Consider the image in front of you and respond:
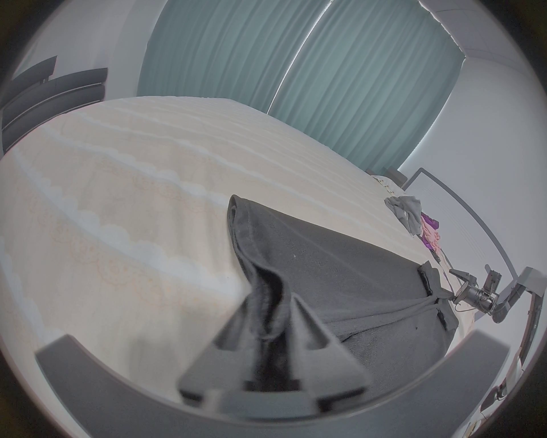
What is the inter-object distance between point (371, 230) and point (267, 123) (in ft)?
1.98

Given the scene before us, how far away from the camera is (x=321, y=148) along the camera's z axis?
2.440ft

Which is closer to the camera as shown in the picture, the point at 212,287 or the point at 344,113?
the point at 212,287

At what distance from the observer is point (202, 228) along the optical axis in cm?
10.9

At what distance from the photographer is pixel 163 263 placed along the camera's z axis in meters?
0.08

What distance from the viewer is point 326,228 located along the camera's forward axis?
17.5 cm

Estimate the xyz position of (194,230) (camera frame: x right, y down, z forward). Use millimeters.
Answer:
(-59, 8, 103)

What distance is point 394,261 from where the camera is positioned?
0.681 feet

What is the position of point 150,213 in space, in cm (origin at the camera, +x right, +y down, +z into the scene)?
(-9.3, -0.4, 9.3)

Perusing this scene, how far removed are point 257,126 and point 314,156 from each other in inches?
8.81

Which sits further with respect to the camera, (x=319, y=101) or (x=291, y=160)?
(x=319, y=101)

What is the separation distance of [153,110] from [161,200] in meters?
0.32

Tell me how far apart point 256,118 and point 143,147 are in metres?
0.59

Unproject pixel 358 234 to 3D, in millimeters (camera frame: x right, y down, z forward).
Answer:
(142, 26, 224)

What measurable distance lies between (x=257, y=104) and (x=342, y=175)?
1.25 metres

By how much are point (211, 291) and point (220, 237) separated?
4.2cm

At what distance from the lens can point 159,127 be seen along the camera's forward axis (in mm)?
185

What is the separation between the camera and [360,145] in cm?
139.1

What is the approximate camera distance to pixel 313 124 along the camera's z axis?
1290mm

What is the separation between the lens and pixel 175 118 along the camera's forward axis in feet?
0.78

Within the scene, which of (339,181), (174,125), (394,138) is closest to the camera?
(174,125)

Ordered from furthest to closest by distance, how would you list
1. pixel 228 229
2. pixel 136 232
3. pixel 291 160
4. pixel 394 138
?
pixel 394 138 → pixel 291 160 → pixel 228 229 → pixel 136 232

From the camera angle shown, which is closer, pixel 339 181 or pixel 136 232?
pixel 136 232
